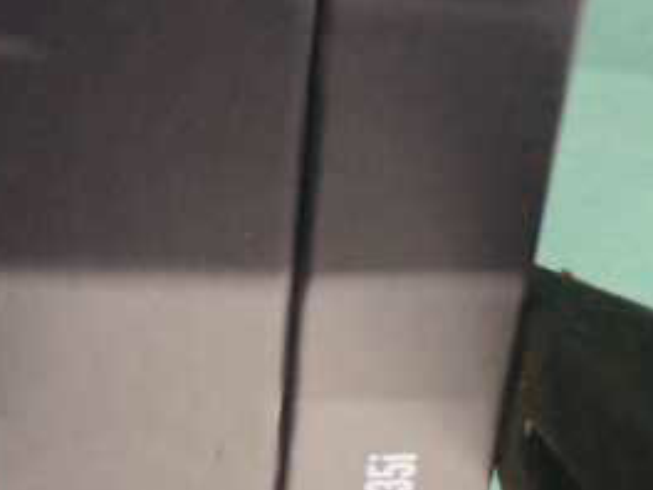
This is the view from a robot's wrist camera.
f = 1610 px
Query: Less than 6 cm from the camera: is that where the spot at pixel <199, 112> is? (Y/N)
Result: N
Query: Find the distance between the spot at pixel <293, 283> and the spot at pixel <644, 483>. Give it in cm. Just the number.
Result: 3.7
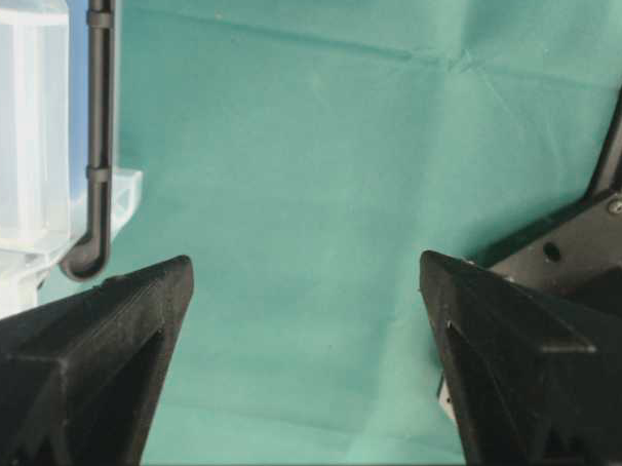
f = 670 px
Query: Less than 60 cm from the camera: is that where the spot at pixel <340, 264> is? (Y/N)
Result: Y
Query: Find the distance between the spot at pixel <529, 380> and the spot at pixel <426, 206>. Give it in cm. Just the number.
Result: 27.9
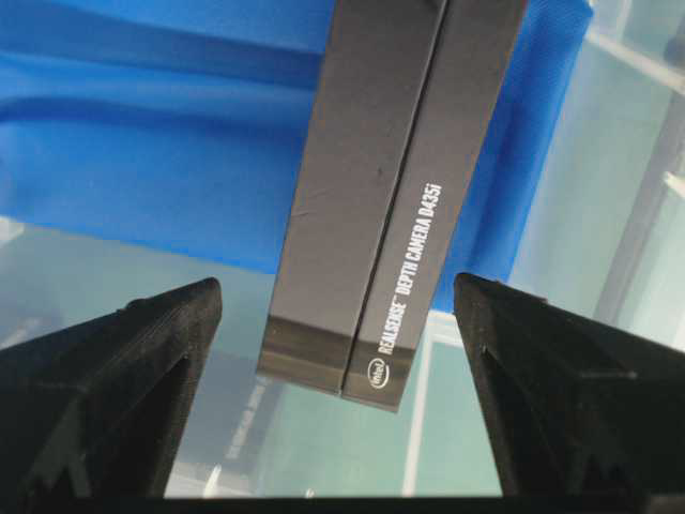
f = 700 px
Query: Less than 20 cm from the camera: is that where the spot at pixel <315, 73> is? (Y/N)
Result: N
Query: Find the distance between the spot at pixel <172, 334> and the spot at pixel <102, 185>. Give it in cm. Just the number.
Result: 20.9
